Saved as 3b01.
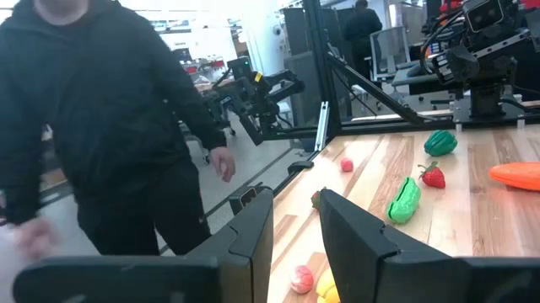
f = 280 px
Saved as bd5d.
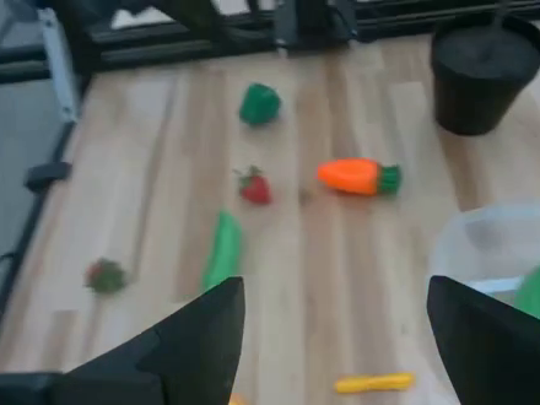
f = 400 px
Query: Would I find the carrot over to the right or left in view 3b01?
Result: right
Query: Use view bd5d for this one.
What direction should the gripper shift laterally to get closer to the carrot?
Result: right
